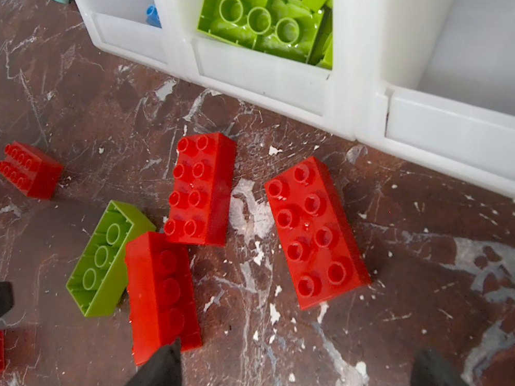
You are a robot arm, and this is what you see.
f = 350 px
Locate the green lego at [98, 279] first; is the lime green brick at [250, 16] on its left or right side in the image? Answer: Right
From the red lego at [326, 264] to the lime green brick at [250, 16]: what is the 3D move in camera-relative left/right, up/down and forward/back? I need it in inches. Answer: Left: 1.5 inches; up: 4.6 inches; forward: 1.0 inches
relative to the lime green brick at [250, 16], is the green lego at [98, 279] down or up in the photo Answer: Down
